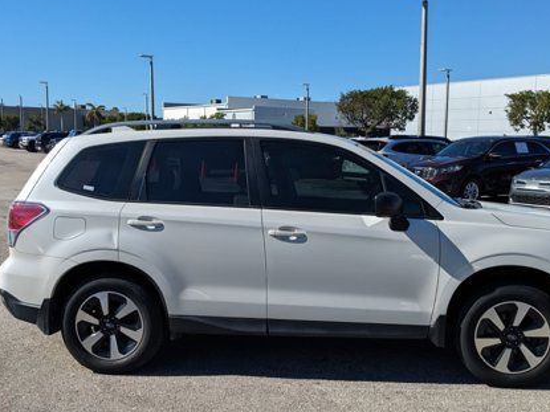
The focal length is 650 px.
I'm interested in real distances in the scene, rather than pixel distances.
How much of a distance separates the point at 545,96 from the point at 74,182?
54066mm

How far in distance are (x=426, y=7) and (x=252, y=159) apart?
21.1 m

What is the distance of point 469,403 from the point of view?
4035mm

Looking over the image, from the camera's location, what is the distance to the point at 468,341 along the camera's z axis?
424cm

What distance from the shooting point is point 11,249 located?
4.75 metres

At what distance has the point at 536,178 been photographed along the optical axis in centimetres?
1384

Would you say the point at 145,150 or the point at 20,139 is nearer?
the point at 145,150

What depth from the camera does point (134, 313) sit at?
4.51m

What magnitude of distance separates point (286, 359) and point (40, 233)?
1.97 meters

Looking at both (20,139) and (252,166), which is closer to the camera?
(252,166)

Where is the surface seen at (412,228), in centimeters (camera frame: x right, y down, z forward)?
(91, 15, 424)

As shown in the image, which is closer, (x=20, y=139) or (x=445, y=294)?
(x=445, y=294)

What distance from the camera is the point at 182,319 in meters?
4.46

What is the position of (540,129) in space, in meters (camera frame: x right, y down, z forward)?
(22.21, -6.45, 53.52)

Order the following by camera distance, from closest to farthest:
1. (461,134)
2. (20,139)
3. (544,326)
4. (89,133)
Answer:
(544,326), (89,133), (20,139), (461,134)

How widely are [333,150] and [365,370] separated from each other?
159cm

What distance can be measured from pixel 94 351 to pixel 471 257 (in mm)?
2646

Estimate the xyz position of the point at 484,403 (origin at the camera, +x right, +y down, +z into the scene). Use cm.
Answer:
(133, 125, 403)

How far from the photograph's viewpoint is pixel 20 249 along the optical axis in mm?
4632

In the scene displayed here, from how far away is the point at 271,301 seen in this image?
4366 mm

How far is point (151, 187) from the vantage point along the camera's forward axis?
15.0 ft

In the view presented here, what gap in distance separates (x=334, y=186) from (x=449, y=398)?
1.59 m

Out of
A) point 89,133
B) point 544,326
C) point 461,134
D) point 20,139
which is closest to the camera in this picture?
point 544,326
